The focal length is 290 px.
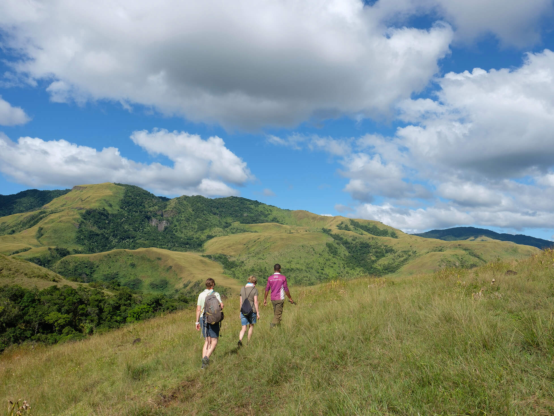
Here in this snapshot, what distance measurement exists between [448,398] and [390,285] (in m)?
10.1

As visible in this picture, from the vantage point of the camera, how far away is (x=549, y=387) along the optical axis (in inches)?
126

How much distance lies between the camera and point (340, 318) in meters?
7.24

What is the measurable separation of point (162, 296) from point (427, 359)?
34803 millimetres

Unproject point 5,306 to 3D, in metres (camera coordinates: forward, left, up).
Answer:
(20.31, 19.25, -6.98)

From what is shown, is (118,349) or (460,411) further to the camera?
(118,349)

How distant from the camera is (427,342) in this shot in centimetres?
484

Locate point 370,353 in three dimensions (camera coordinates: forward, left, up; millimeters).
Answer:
(5056, -1593, -2496)

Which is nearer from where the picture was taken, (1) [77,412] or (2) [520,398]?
(2) [520,398]

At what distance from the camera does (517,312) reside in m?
5.67

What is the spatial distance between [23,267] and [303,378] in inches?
1528

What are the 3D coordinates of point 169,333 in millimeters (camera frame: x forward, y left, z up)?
(11323, 4202, -4909)

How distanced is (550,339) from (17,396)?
10.2 m

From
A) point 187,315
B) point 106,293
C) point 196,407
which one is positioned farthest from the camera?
point 106,293

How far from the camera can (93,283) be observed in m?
39.1

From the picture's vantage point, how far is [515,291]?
7194mm

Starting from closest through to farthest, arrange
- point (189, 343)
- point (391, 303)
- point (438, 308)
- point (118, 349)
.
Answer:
1. point (438, 308)
2. point (391, 303)
3. point (189, 343)
4. point (118, 349)

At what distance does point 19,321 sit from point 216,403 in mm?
23734

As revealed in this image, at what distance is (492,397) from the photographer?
3.09 meters

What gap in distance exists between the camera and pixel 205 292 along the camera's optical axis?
7.47 metres

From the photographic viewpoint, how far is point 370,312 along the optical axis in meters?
7.19

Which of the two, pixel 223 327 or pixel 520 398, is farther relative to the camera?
pixel 223 327

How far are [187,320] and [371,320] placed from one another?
10.8 metres
